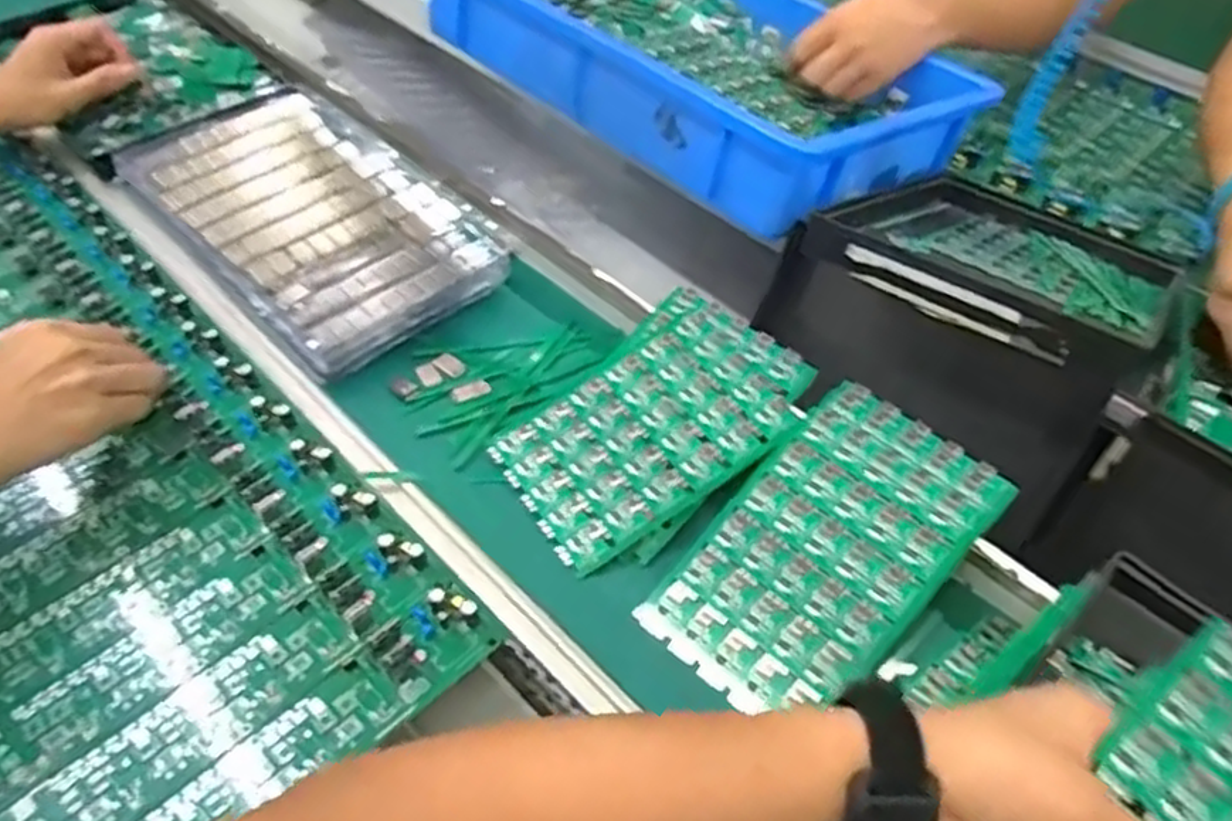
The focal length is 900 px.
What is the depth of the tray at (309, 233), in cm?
68.5
